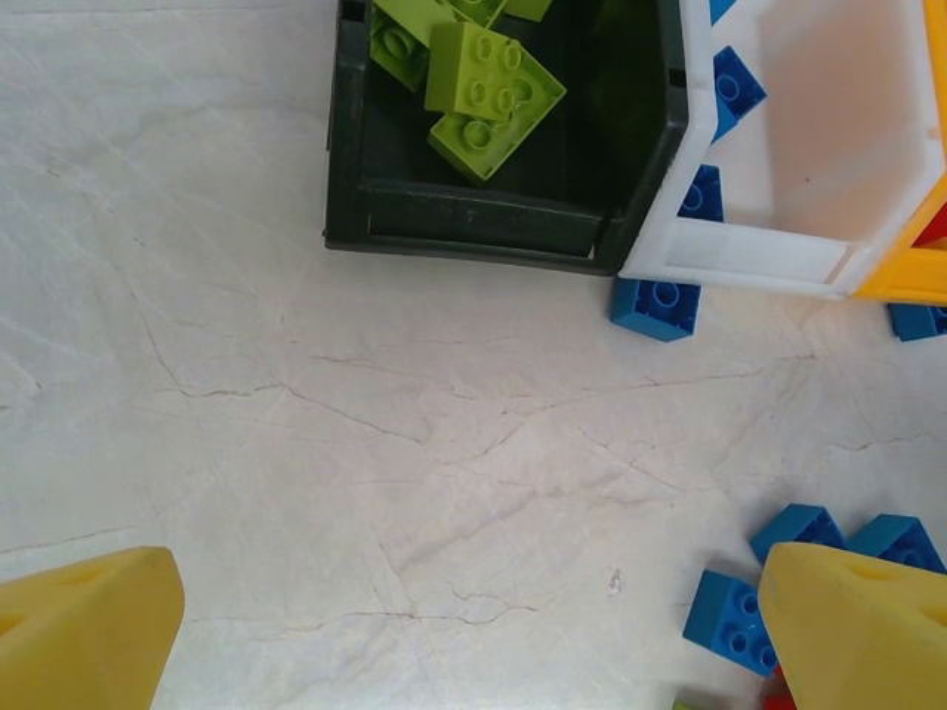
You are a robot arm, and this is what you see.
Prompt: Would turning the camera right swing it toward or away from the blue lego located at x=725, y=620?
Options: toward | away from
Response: toward

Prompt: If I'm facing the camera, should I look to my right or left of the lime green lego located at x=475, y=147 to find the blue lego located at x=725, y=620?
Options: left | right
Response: left

